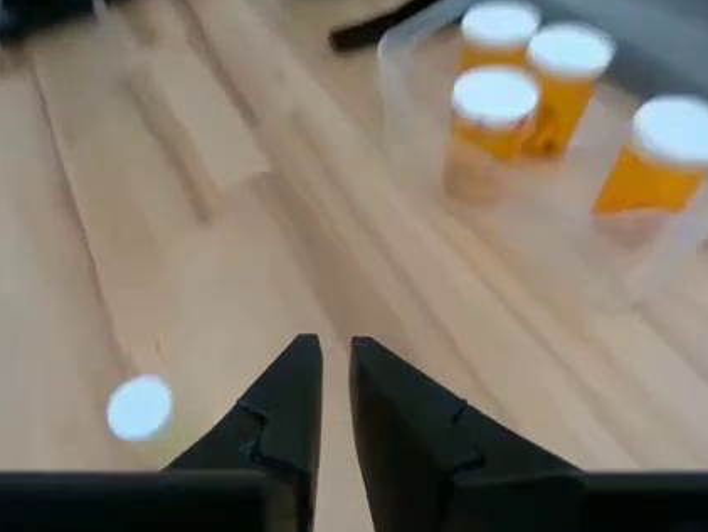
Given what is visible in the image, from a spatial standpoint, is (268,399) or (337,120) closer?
(268,399)

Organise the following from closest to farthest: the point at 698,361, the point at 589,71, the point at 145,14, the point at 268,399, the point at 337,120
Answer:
the point at 268,399, the point at 698,361, the point at 589,71, the point at 337,120, the point at 145,14

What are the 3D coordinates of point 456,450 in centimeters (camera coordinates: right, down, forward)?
(1.2, 2.1, 6.4)

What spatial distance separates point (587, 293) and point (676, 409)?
7.0 cm

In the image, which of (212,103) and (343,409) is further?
(212,103)

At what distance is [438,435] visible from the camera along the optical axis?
0.07 meters

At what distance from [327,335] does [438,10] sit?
0.713 ft

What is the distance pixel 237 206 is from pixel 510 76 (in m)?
0.19

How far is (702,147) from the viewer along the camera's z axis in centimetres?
28.2

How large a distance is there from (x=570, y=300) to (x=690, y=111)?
11.2 cm

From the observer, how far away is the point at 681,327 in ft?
1.01

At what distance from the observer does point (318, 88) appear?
1.442 feet

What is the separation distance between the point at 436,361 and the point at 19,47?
500 millimetres

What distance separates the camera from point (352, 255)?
33.8cm

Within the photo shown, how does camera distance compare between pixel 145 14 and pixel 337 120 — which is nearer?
pixel 337 120

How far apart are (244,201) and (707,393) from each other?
0.28 m

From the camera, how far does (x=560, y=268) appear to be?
32.3cm

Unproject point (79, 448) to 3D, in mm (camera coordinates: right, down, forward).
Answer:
(-142, 95, 266)

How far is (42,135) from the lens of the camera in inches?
16.34

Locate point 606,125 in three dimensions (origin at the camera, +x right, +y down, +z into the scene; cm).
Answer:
(17.4, -9.8, 40.0)

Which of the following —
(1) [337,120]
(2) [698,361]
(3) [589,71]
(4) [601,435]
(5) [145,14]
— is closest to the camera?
(4) [601,435]

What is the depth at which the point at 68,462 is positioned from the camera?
0.26 m

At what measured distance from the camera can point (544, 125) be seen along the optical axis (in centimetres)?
36.0
